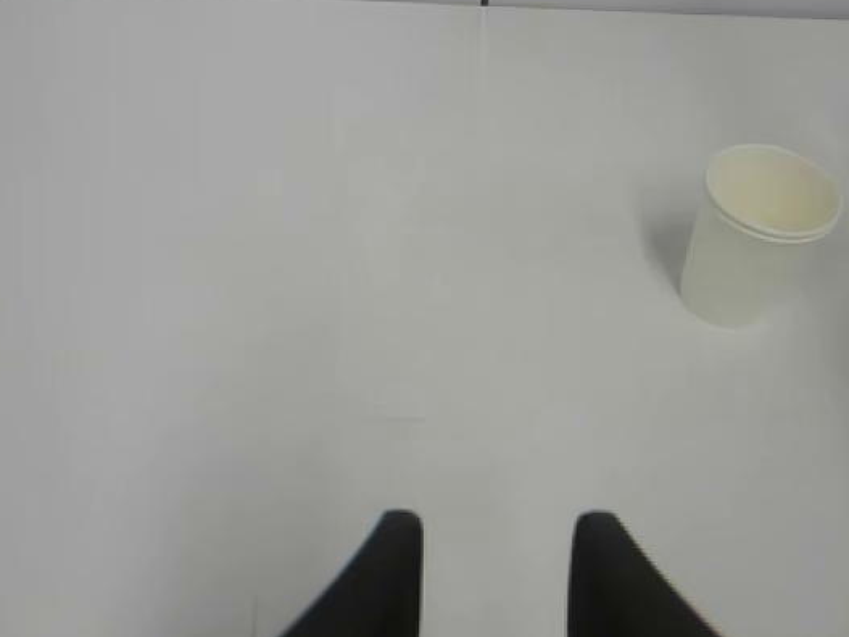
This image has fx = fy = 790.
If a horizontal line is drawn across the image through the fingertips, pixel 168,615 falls below it.
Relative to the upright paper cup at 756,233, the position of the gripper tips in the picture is lower.
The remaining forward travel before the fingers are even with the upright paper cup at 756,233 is 304mm.
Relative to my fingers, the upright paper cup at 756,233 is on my right.
